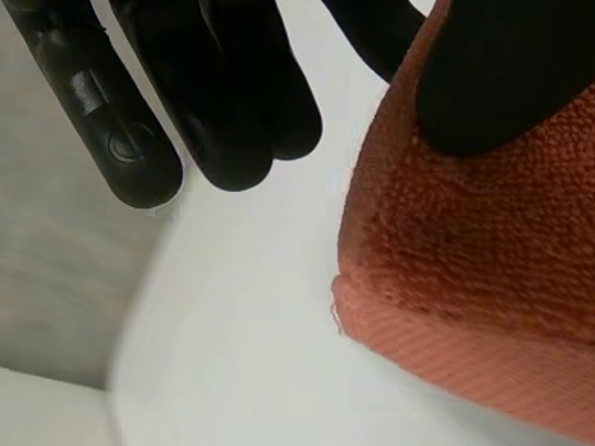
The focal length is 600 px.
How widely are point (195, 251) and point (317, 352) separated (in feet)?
0.78

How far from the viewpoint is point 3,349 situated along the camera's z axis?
1.924 ft

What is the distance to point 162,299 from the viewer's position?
0.56 meters

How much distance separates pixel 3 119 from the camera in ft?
1.77

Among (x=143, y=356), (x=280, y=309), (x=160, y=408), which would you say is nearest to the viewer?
(x=280, y=309)

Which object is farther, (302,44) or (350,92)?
(302,44)

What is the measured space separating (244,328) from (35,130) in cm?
30.4

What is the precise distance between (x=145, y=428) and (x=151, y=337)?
0.09 metres

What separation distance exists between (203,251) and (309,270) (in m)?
0.18

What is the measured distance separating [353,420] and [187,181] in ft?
1.32

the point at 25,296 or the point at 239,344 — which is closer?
the point at 239,344

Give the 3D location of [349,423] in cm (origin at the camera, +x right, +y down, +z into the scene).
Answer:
(2.3, 9.1, 27.3)

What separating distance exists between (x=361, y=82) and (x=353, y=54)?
38 mm

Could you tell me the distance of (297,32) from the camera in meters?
0.52

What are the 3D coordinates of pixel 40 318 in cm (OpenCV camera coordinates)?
(-25.4, 9.4, 59.4)

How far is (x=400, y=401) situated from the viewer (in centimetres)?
25.2

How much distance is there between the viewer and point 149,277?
2.027 feet

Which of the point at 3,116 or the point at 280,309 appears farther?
the point at 3,116

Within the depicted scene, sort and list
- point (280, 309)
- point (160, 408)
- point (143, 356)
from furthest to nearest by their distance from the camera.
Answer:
point (143, 356)
point (160, 408)
point (280, 309)

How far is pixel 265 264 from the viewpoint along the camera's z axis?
0.40 metres

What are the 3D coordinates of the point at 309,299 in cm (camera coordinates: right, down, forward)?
(0.7, 4.3, 34.2)

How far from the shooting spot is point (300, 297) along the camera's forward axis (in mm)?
350

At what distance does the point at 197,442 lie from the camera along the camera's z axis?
392 mm
